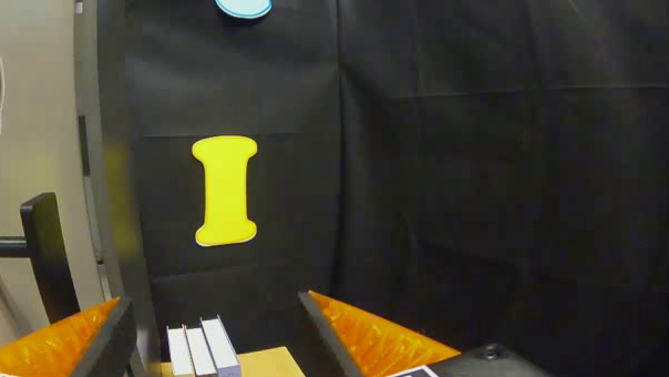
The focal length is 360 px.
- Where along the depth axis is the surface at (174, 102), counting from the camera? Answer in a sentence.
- The distance from the camera to the surface at (174, 102) is 77.5 cm.
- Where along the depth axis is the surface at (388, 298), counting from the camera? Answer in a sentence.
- The distance from the camera to the surface at (388, 298) is 97.9 cm.
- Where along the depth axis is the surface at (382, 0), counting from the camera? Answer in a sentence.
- The distance from the camera to the surface at (382, 0) is 84.5 cm.
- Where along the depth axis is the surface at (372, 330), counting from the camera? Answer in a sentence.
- The distance from the camera to the surface at (372, 330) is 11.9 cm.
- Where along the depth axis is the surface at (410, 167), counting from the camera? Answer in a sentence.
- The distance from the camera to the surface at (410, 167) is 88.2 cm.
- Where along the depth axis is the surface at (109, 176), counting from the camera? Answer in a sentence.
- The distance from the camera to the surface at (109, 176) is 29.7 cm.
